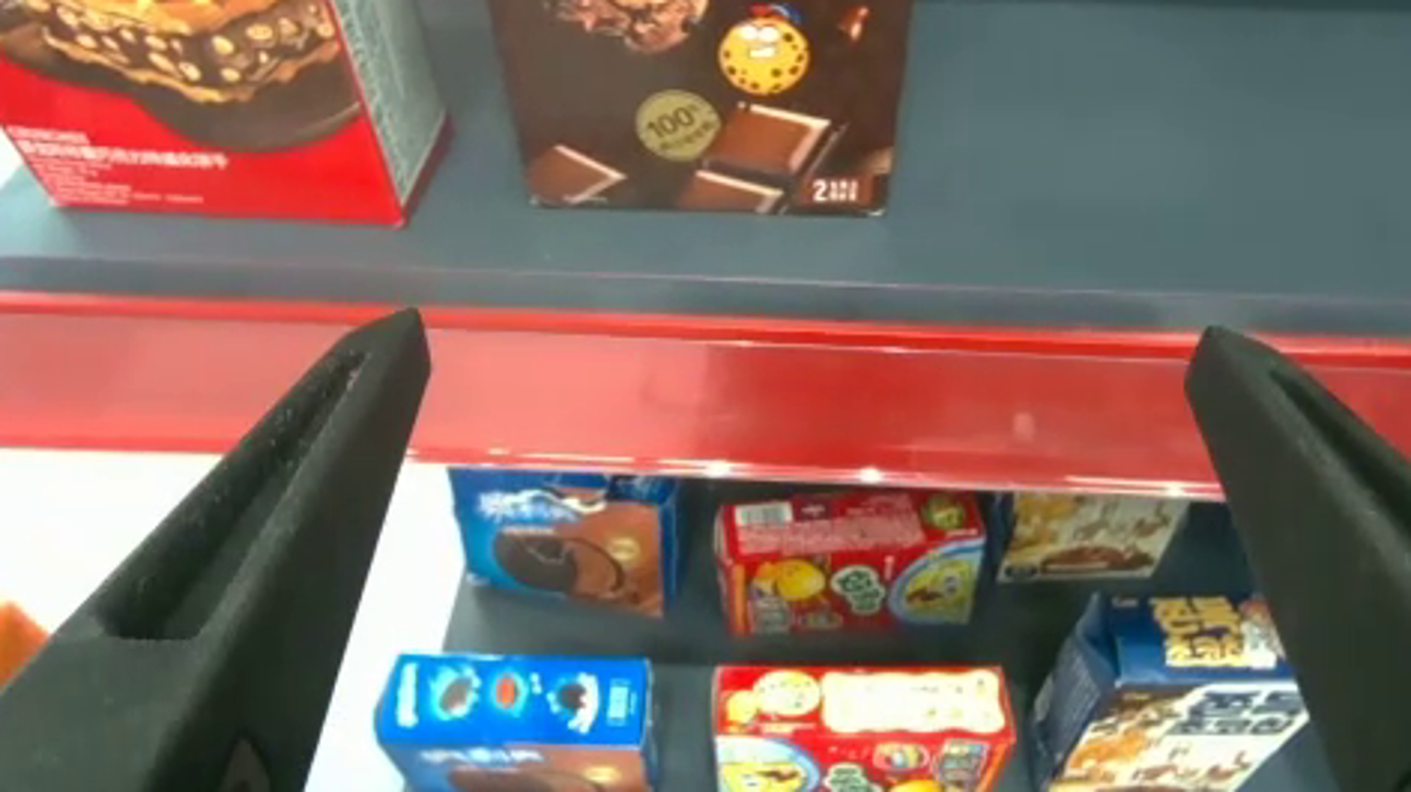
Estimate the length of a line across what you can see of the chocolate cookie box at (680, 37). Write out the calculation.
Actual size ≈ 8.3 cm
Edge pixels: (497, 37), (907, 37)
Size in pixels = 907 - 497 = 410 px
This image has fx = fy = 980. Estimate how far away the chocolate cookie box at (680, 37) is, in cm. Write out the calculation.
Distance from the camera = focal length × actual size / size in pixels = 980 × 8.3 / 410 = 19.8 cm
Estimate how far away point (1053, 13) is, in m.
0.285
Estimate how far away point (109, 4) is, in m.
0.189
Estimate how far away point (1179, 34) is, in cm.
28.2
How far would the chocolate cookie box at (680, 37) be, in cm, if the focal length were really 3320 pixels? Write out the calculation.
Distance from the camera = focal length × actual size / size in pixels = 3320 × 8.3 / 410 = 67.2 cm
